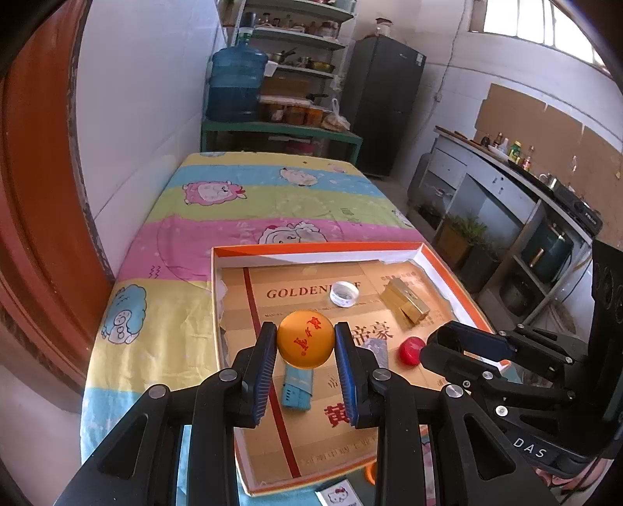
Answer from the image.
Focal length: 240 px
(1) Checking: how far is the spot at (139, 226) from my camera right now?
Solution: 30.1 cm.
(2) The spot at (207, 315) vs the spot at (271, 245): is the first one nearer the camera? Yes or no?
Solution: Yes
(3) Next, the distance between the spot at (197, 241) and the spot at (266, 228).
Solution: Estimated: 10.1 cm.
